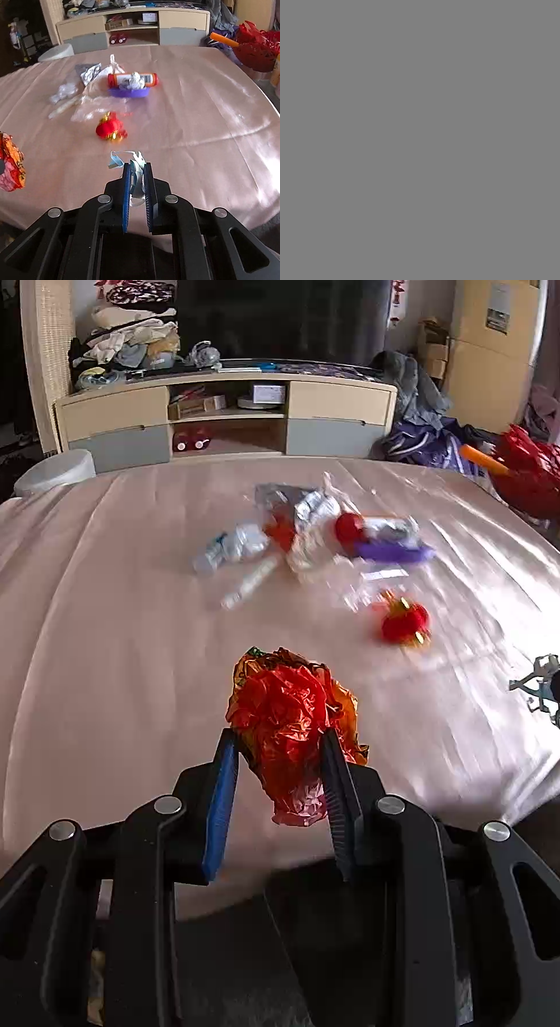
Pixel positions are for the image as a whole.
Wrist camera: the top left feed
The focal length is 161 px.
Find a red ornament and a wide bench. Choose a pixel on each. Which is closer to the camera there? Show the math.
Red ornament: at (109, 127), depth: about 21.8 cm
Wide bench: at (201, 104), depth: about 27.1 cm
Compare the depths: 21.8 < 27.1
Closer: red ornament
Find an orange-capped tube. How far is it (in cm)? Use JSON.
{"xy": [149, 79], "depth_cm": 30.4}
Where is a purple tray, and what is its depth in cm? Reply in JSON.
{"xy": [129, 93], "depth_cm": 25.0}
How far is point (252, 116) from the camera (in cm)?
23.5
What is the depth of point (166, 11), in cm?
111.9
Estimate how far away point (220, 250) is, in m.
0.041
